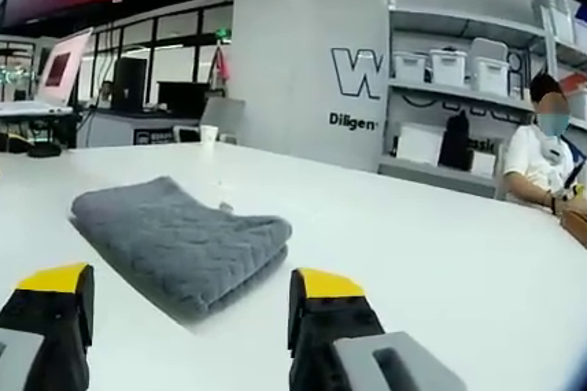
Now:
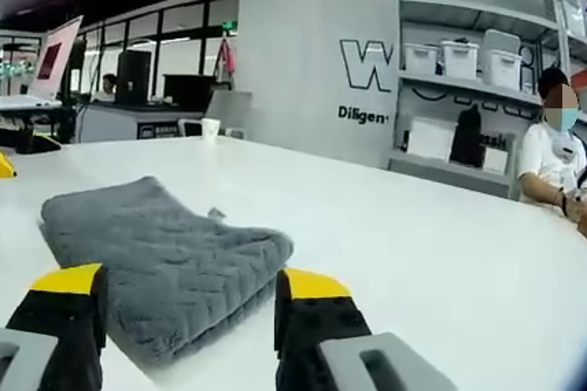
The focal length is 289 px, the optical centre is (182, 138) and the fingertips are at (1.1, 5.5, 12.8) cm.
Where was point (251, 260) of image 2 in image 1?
[260, 238]
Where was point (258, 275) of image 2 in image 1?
[267, 248]
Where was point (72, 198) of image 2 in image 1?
[100, 194]
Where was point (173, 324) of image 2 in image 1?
[206, 284]
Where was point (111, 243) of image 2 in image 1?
[143, 230]
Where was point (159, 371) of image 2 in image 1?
[197, 323]
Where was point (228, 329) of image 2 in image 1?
[244, 293]
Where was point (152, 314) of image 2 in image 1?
[189, 278]
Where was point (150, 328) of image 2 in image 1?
[188, 288]
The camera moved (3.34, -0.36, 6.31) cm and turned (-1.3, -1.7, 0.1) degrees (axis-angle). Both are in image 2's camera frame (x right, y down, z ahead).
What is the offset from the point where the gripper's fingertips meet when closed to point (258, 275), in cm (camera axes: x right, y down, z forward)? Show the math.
Match in image 1: (267, 248)
Lens distortion: significant, but it mostly cancels in the depth
Corrected for the turn = (267, 248) rotated by (1.3, 1.7, -0.1) degrees = (276, 241)
Disparity in y = 241 - 275 = -34 px
Pixels from centre = 241 - 138 = 103 px
Depth = (focal length * move down - pixels from centre * move ahead) / disparity = (289 * (-0.36) - 103 * 6.31) / (-34) = (-104.04 - 649.93) / (-34) = -753.97 / (-34) = 22.2 cm
Right of the camera: about 6.5 cm
Down from the camera: about 11.7 cm
Offset = (right, down, depth) - fingertips = (6.5, 11.7, 22.2) - (1.1, 5.5, 12.8) = (5.4, 6.2, 9.4) cm
Between the fingers? no
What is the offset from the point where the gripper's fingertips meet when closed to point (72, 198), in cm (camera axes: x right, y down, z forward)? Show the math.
Match in image 1: (100, 194)
Lens distortion: too large to triangulate
Depth: about 34.4 cm
Right of the camera: about -14.1 cm
Down from the camera: about 7.6 cm
Offset = (right, down, depth) - fingertips = (-14.1, 7.6, 34.4) - (1.1, 5.5, 12.8) = (-15.2, 2.1, 21.6) cm
Between the fingers? no
